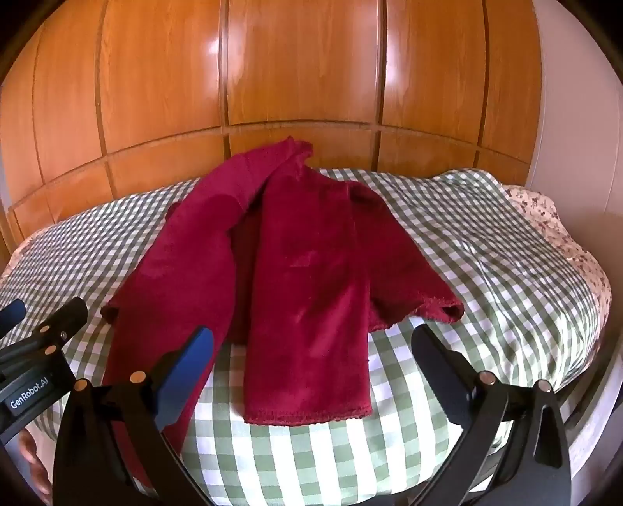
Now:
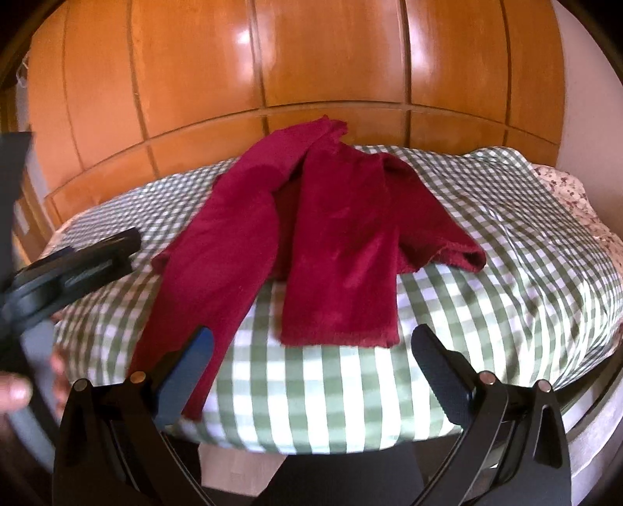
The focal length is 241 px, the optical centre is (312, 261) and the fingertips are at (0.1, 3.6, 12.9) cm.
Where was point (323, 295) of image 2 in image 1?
[287, 369]
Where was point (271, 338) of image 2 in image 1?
[234, 413]
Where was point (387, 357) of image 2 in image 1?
[359, 426]
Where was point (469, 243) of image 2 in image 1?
[447, 296]
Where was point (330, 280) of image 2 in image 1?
[294, 349]
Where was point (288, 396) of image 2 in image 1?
[258, 469]
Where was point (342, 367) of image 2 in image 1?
[312, 441]
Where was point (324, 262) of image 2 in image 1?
[288, 325]
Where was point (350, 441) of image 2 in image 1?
[326, 503]
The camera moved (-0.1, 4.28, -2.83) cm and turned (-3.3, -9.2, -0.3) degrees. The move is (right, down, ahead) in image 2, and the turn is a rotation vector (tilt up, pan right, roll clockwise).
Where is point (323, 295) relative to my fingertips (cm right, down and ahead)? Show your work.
Match in image 1: (287, 369)
Lens distortion: too large to triangulate
Depth ≈ 20.4 cm
Right of the camera = (x − centre x) × depth ÷ focal length = (323 − 312) × 20.4 ÷ 241 = 0.9 cm
Down from the camera = (y − centre y) × depth ÷ focal length = (295 − 261) × 20.4 ÷ 241 = 2.9 cm
From the fingertips = (right, down, depth) − fingertips = (0.9, 2.9, 20.4) − (0.1, 3.6, 12.9) = (0.8, -0.7, 7.5) cm
Is that point where the fingertips would close? no
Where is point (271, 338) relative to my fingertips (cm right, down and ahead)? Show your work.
Match in image 1: (234, 413)
Lens distortion: too large to triangulate
Depth ≈ 19.7 cm
Right of the camera ≈ -3.5 cm
Down from the camera ≈ 6.6 cm
From the fingertips = (right, down, depth) − fingertips = (-3.5, 6.6, 19.7) − (0.1, 3.6, 12.9) = (-3.6, 3.0, 6.8) cm
Is that point where the fingertips would close? no
